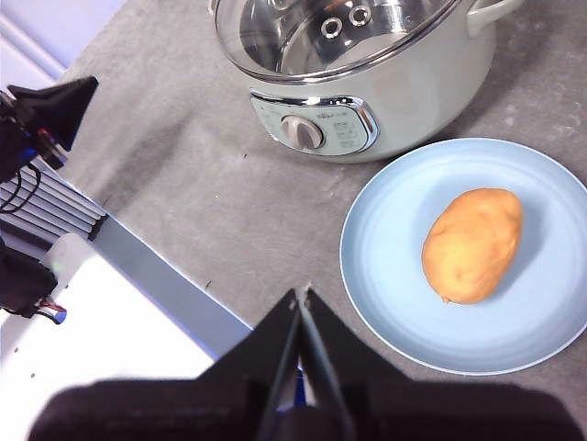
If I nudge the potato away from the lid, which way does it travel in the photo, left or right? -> right
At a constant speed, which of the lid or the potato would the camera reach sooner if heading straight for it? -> the potato
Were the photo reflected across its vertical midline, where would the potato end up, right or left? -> left
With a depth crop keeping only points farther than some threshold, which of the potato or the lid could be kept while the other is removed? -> the lid
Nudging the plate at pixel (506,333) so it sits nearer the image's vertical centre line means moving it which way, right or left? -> left
